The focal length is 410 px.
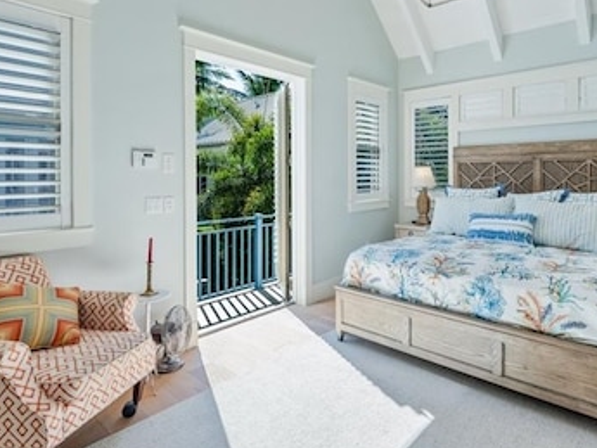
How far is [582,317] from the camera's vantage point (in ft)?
6.81

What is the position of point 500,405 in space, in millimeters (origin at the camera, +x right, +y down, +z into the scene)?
(1229, 1069, 2412)

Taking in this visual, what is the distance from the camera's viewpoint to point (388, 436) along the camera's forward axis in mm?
2259

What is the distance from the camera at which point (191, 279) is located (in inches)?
143

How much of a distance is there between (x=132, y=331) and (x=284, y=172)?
7.94 feet

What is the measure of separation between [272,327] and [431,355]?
1570 millimetres

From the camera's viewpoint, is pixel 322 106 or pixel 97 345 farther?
pixel 322 106

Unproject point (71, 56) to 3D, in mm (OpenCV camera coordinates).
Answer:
(-1422, -1111, 2822)

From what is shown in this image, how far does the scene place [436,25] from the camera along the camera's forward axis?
461cm

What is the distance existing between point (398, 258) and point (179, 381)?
173 cm

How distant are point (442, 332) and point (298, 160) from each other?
7.77 ft

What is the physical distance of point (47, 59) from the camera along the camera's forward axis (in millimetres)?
2765

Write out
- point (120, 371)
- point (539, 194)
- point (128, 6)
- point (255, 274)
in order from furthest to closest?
1. point (255, 274)
2. point (539, 194)
3. point (128, 6)
4. point (120, 371)

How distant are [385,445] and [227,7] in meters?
3.45

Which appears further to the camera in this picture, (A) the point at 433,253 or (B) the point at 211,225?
(B) the point at 211,225

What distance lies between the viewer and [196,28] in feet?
10.9

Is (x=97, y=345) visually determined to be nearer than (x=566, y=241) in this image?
Yes

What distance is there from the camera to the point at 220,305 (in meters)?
4.72

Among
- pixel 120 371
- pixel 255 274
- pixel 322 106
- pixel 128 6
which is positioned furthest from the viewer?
pixel 255 274

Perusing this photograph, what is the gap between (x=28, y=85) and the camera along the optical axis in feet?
8.88

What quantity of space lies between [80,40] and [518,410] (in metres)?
3.56

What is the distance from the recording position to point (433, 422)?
7.65 feet

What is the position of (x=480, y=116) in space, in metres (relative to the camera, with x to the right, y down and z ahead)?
(2.22, -1.30, 4.53)
